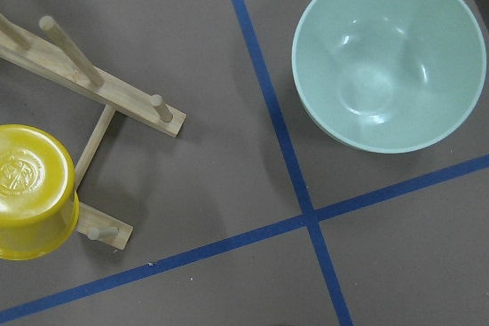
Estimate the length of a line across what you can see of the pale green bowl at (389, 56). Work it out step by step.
Actual size ≈ 13.2 cm
Edge pixels: (292, 67), (485, 67)
Apparent size = 485 − 292 = 193 px
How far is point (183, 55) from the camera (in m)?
0.35
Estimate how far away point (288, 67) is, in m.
0.34
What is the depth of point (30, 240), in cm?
26.2
